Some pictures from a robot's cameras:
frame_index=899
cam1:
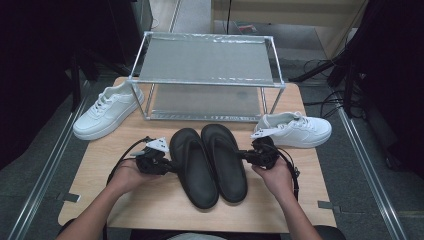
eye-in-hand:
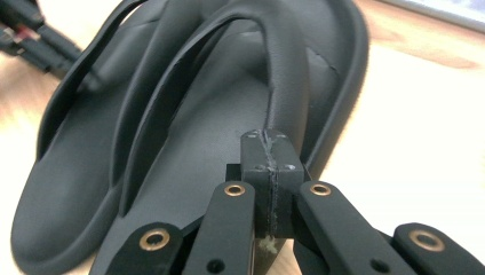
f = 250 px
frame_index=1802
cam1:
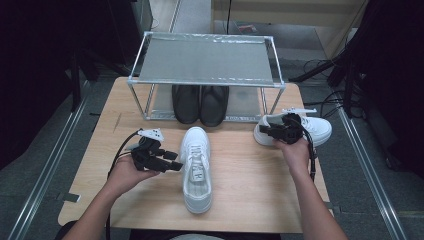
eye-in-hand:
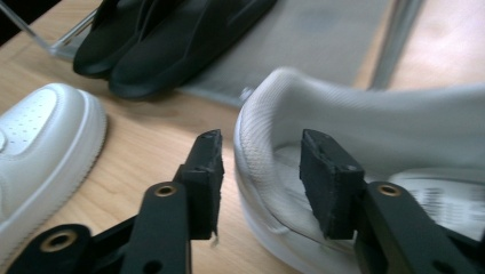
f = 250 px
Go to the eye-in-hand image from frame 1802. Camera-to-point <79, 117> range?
Roughly 0.232 meters from the viewpoint.
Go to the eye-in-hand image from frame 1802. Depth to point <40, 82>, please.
The depth is 0.361 meters.
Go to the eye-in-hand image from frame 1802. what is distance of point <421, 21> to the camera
0.246 meters from the camera.
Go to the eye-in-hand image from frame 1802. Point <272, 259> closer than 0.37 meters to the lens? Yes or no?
Yes
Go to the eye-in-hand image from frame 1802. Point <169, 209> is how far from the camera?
Its depth is about 0.063 meters.
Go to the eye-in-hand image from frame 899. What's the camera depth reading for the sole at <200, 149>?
That's 0.182 meters.
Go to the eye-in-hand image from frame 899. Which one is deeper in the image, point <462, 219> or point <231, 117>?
Point <231, 117>, I'd say.
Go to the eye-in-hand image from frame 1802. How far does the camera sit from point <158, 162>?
The depth is 0.229 meters.
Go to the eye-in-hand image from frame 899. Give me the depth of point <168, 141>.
Depth: 0.195 meters.
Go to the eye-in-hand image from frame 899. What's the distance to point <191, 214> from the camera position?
Roughly 0.163 meters from the viewpoint.
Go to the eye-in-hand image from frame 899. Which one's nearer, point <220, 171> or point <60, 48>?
Point <220, 171>, it seems.
